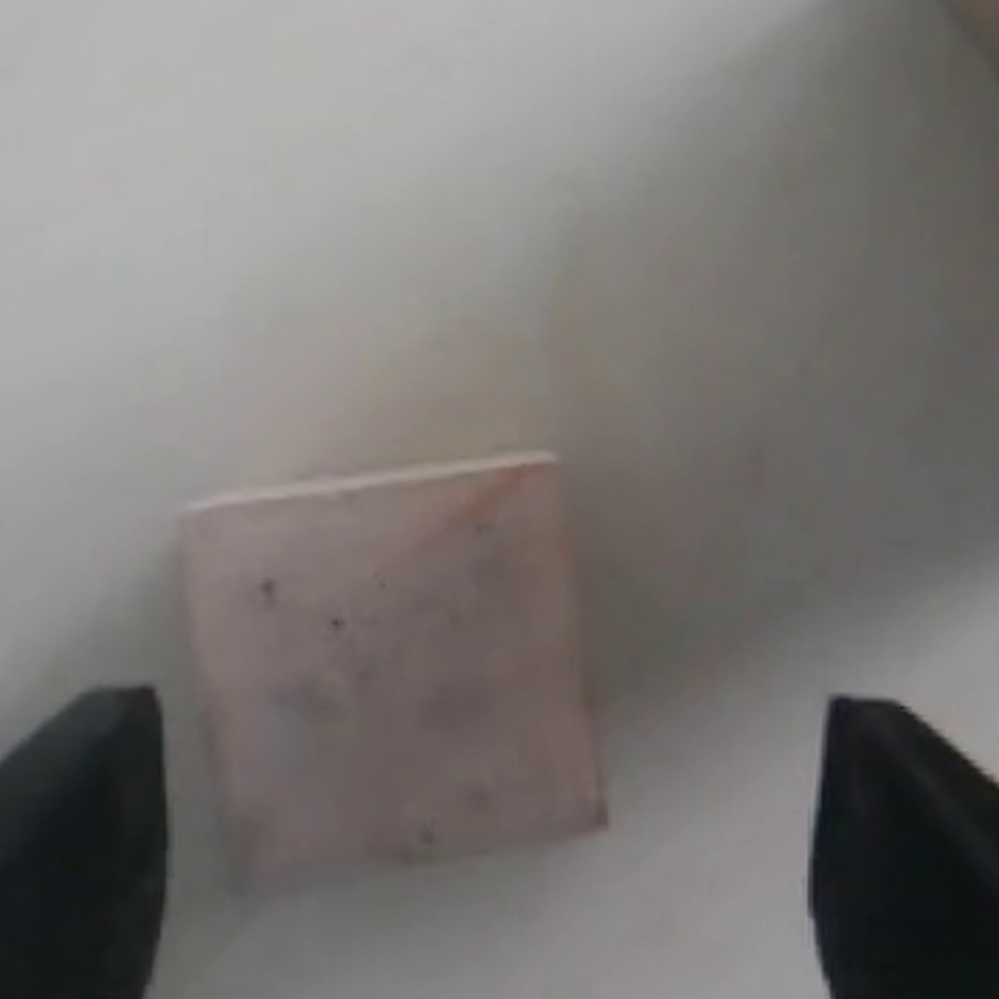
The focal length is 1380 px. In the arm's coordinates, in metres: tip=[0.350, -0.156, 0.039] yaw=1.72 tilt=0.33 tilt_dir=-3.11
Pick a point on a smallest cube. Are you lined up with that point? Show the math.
Smallest cube: at (386, 617)
Spot straight below the gripper: (497, 729)
Gap right in the image ≈ -0.011 m
Gap up in the image ≈ 0.012 m
Image right, in the arm's axes = (cos(yaw), sin(yaw)) = (cos(1.72), sin(1.72)) = (-0.149, 0.989)
Image up, in the arm's axes = (-sin(yaw), cos(yaw)) = (-0.989, -0.149)
Move = gap right × image right + gap up × image up = -0.011 × (-0.149, 0.989) + 0.012 × (-0.989, -0.149) = (-0.010, -0.013) m
New position = tip + move = (0.350, -0.156) + (-0.010, -0.013) = (0.340, -0.169) m
Distance to move = √((-0.010)² + (-0.013)²) = 0.016 m
Lined up (within 0.02 m)? 0.016 < 0.02, so yes
